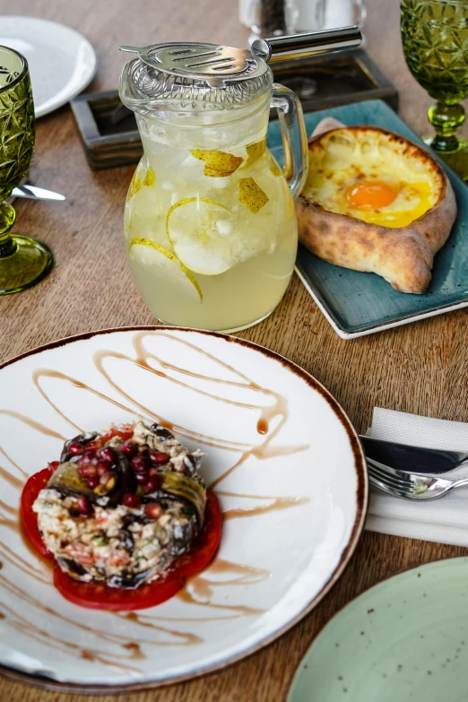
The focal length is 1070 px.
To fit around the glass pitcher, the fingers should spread 12 centimetres.
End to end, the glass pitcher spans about 20 centimetres.
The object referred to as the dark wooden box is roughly 31 centimetres long.
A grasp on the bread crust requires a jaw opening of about 12 centimetres.
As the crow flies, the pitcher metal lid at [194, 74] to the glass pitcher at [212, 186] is 8 centimetres.
